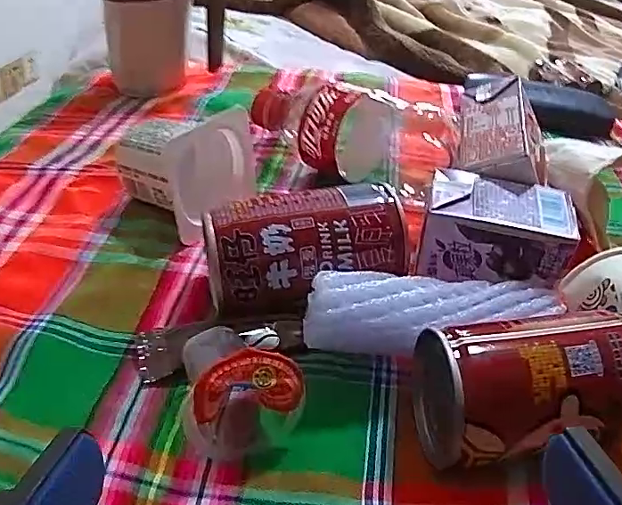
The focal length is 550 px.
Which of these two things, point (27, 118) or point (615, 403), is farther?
point (27, 118)

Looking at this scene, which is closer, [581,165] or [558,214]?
[558,214]

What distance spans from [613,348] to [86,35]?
70.29 inches

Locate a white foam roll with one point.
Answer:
(425,314)

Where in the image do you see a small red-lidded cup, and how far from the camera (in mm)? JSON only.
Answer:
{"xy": [246, 389], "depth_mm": 173}

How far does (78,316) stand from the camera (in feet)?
0.778

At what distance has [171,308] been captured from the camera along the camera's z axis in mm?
245

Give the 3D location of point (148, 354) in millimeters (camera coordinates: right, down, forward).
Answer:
(-68, 42, 218)

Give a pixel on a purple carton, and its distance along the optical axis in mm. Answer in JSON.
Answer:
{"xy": [499, 232], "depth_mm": 228}

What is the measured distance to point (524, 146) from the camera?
24.3 cm

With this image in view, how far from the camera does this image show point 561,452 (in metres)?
0.096

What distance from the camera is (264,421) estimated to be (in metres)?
0.197

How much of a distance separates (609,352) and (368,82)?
0.384 m

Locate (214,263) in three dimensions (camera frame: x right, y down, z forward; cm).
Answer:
(-3.9, 0.4, 21.8)

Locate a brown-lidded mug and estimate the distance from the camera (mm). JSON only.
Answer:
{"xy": [147, 19], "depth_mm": 418}

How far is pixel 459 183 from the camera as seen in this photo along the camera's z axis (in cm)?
24.5

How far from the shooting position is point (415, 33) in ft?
2.807

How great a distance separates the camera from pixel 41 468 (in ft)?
0.279

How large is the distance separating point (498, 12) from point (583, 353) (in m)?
1.138

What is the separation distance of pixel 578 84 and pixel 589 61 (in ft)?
0.851

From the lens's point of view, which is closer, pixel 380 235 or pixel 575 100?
pixel 380 235
